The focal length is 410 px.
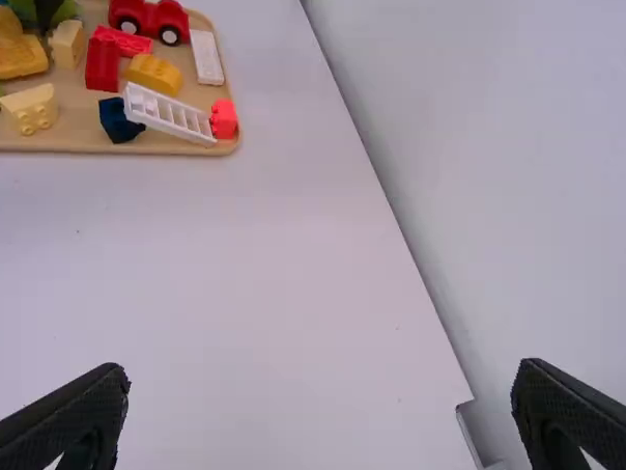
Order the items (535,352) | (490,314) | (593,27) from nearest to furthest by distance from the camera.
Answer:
(593,27)
(535,352)
(490,314)

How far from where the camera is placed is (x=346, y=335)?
0.402 m

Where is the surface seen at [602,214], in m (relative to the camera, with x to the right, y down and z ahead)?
(0.231, -0.016, 0.316)

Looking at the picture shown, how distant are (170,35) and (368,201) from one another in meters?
0.334

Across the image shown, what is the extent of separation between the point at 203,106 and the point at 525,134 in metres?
0.360

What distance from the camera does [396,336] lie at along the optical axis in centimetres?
42.2

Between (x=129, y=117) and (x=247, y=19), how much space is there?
0.338 meters

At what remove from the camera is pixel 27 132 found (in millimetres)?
391

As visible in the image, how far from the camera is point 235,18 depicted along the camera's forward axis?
24.78 inches

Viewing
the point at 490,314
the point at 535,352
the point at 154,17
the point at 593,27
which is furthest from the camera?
the point at 154,17

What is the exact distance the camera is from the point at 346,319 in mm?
412

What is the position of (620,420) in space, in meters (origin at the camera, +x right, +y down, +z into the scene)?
(0.049, 0.029, 0.063)

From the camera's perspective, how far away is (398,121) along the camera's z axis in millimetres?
538

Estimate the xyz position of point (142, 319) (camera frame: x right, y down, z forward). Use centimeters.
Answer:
(-14.3, 7.1, 34.4)

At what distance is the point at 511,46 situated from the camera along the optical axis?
382 mm

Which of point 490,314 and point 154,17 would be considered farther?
point 154,17

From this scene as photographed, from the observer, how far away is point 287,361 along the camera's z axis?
0.367 meters

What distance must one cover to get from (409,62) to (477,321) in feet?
1.067

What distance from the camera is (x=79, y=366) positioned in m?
0.310

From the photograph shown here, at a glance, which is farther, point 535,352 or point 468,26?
point 468,26

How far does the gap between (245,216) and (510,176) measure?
27.1cm

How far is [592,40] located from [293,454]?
410 millimetres

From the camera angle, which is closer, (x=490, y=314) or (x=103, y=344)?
(x=103, y=344)
